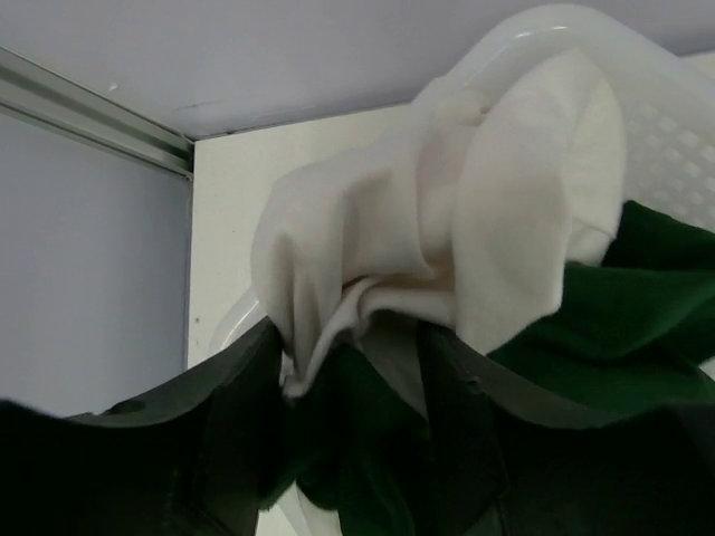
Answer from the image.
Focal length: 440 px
Estimate how far from the lens point x=645, y=374 is.
a) 0.359m
b) 0.170m
b)
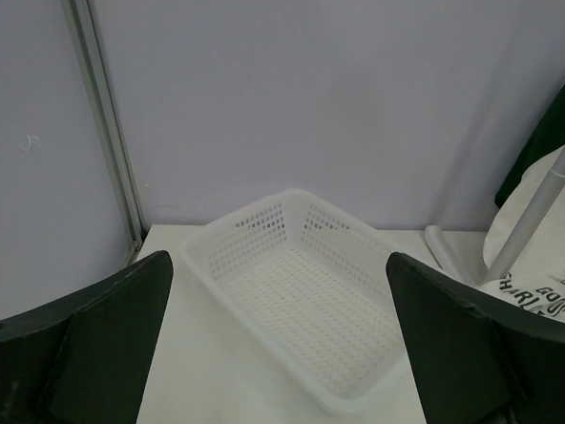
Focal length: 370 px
Estimate how far from the lens point x=219, y=197 is.
a) 1.051m
b) 0.721m
c) 0.494m
d) 1.533m
b)
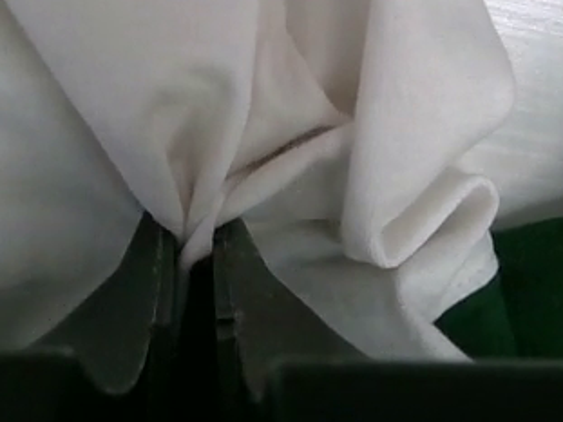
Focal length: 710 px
Estimate how far from the lens point x=100, y=321 is.
a) 0.087m
b) 0.222m
c) 0.139m
a)
